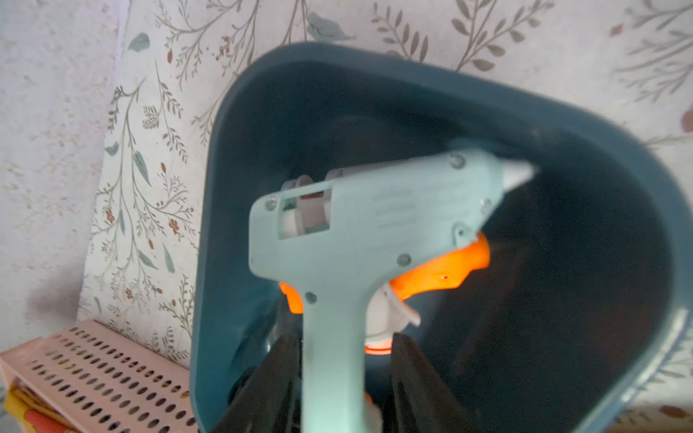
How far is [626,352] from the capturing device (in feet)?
0.228

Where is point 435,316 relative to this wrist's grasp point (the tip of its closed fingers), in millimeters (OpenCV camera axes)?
(58, 11, 58)

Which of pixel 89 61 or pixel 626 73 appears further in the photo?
pixel 89 61

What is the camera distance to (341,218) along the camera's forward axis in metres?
0.092

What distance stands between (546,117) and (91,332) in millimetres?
502

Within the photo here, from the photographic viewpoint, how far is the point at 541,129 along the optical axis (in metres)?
0.067

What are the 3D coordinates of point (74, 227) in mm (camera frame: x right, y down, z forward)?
(-359, 19, 322)

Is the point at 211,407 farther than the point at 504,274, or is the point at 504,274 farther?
the point at 211,407

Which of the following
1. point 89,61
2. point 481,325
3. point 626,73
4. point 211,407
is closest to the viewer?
point 626,73

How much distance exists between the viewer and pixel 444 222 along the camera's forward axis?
8.8 centimetres

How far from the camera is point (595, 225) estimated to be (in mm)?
83

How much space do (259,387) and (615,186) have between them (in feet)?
0.368

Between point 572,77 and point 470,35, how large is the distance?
1.88 inches

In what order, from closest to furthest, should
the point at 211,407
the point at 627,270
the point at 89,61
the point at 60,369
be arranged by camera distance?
the point at 627,270 → the point at 211,407 → the point at 89,61 → the point at 60,369

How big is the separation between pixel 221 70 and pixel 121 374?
0.325 meters

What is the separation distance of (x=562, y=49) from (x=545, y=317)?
109mm

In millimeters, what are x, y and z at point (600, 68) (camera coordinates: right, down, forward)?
(109, -57, 103)

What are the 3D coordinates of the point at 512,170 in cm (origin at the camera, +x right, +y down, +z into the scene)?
(6.3, -1.5, 9.0)

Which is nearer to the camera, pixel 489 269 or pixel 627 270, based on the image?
pixel 627 270

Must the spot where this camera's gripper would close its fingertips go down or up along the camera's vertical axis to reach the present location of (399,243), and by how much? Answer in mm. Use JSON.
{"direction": "up", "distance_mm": 40}

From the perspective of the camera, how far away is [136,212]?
26.0 centimetres

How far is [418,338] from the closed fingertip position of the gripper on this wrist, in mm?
86

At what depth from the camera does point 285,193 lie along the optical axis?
0.099 metres

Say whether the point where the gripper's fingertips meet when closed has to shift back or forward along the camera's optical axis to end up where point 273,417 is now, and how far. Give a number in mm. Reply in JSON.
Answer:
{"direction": "back", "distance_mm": 25}

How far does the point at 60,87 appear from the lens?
0.747 ft

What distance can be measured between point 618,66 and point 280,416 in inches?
7.08

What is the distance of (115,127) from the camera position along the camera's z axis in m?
0.244
